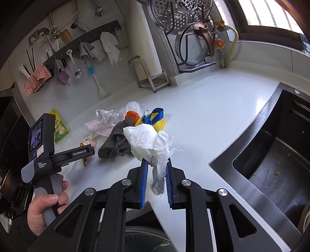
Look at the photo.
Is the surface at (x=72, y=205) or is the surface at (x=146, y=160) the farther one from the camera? surface at (x=146, y=160)
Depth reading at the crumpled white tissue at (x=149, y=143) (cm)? 11.1
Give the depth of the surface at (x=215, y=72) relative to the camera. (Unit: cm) 44.0
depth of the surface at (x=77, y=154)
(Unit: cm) 17.6
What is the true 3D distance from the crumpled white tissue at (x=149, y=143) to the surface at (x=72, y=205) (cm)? 8.4
